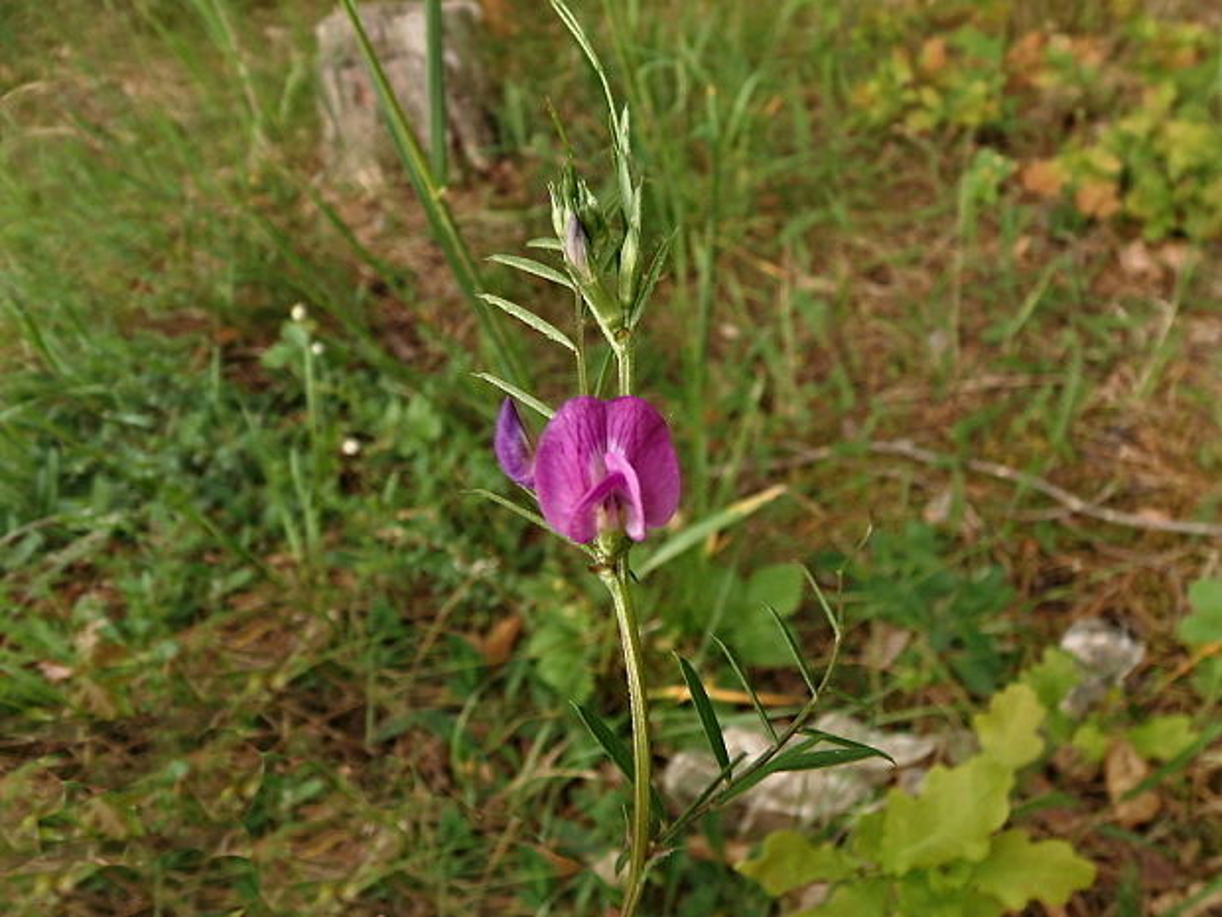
Of the yellow-green broad leaf at x=945, y=817 and the pink flower at x=596, y=466, the one sitting further away is the yellow-green broad leaf.
Seen from the camera, point x=950, y=543 lies at a depth of 44.4 cm.
The segment joining the pink flower at x=596, y=466 and the yellow-green broad leaf at x=945, y=817 has a length of 12.8 cm.
The segment joining point x=426, y=736 and point x=950, y=543 has a length of 15.7 cm.
In this image, the depth of point x=223, y=641 is roughly 40.8 cm.
Point x=426, y=736 appears at a camera distance of 39.6 cm.
